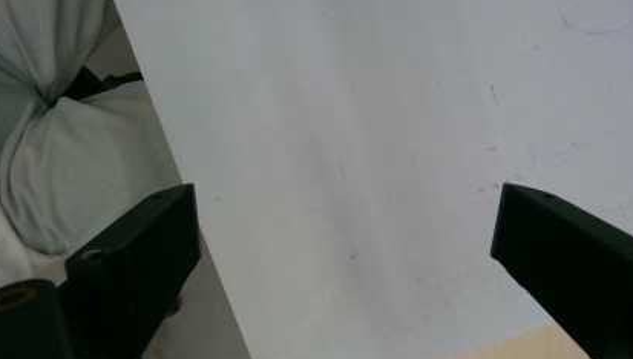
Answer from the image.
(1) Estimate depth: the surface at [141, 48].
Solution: approximately 0.241 m
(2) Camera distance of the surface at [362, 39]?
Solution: approximately 0.241 m
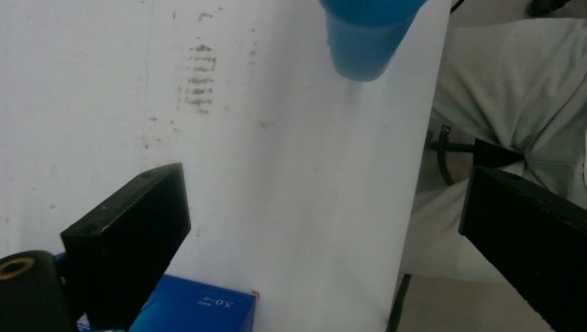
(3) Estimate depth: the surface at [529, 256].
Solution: approximately 0.071 m
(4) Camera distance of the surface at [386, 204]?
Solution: approximately 0.307 m
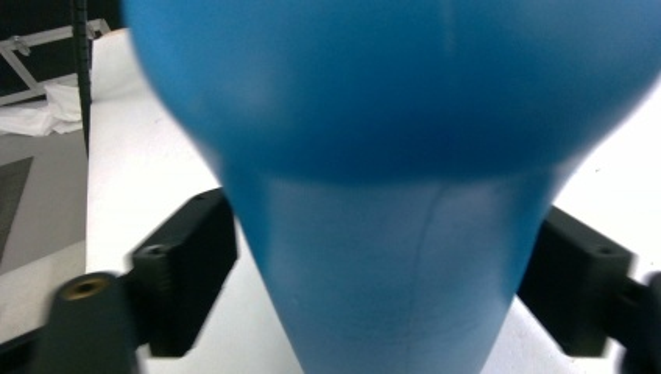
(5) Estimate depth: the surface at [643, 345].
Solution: approximately 0.059 m
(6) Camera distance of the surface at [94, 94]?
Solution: approximately 0.364 m
